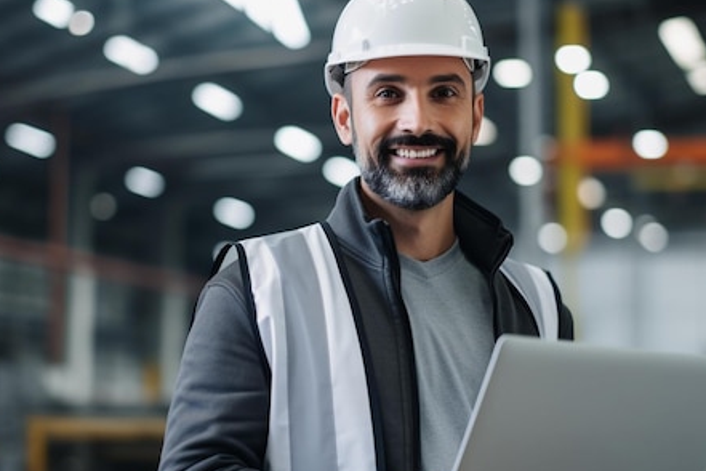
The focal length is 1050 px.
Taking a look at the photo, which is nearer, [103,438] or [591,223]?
[103,438]

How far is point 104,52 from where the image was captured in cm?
948

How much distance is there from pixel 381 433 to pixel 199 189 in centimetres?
1783

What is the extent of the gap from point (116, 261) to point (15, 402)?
650cm

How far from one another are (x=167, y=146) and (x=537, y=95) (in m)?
6.98

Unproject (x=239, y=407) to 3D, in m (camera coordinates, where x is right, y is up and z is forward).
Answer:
(-0.16, -0.24, 1.42)

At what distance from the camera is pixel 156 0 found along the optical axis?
7.75m

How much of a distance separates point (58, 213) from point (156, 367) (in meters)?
6.85

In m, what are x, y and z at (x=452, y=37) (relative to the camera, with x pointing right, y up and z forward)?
(0.16, 0.31, 1.67)

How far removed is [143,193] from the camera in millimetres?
19584

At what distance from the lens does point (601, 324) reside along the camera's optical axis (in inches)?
1058

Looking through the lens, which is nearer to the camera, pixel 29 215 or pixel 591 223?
pixel 29 215

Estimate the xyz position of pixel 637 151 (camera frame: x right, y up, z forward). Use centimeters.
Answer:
(300, 88, 1113)

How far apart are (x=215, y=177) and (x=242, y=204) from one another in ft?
4.41

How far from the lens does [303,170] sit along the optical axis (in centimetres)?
1681

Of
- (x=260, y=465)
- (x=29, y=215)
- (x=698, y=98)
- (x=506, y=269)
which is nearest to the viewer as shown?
(x=260, y=465)

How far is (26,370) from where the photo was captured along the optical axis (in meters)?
13.9

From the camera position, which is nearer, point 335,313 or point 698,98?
point 335,313

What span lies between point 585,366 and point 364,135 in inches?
21.1

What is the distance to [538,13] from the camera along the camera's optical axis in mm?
11127

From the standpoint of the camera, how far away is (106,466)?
11348 mm

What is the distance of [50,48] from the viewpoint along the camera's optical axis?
9024 mm

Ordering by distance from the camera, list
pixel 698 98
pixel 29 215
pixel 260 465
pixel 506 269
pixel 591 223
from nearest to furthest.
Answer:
pixel 260 465 → pixel 506 269 → pixel 29 215 → pixel 698 98 → pixel 591 223
